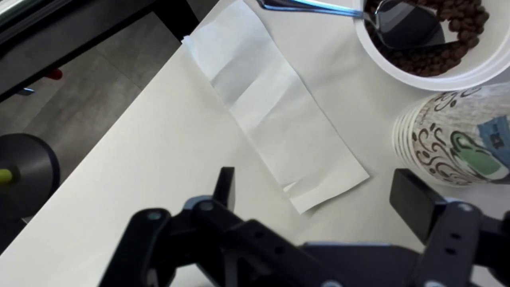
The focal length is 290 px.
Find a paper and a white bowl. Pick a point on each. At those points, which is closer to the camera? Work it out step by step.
Paper: pixel (316, 168), depth: about 30.6 cm
White bowl: pixel (486, 61), depth: about 26.2 cm
Compare the depths: 26.2 < 30.6
Answer: white bowl
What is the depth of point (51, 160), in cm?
121.4
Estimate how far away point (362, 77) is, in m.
0.309
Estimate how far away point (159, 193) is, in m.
0.316
